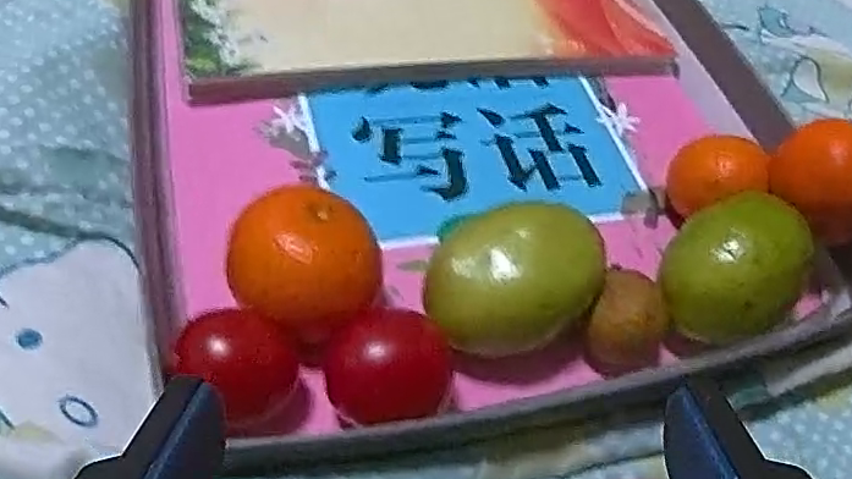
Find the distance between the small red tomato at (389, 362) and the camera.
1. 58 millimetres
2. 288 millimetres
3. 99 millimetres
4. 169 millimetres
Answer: 4. 169 millimetres
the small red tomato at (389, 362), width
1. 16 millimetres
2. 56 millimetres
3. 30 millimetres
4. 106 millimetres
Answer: 3. 30 millimetres
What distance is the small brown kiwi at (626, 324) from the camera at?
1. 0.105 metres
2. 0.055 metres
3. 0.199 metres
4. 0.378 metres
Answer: 3. 0.199 metres
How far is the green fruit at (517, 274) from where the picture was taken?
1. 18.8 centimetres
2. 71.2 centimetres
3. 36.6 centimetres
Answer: 1. 18.8 centimetres
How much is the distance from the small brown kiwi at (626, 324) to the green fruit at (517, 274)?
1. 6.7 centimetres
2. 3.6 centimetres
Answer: 2. 3.6 centimetres
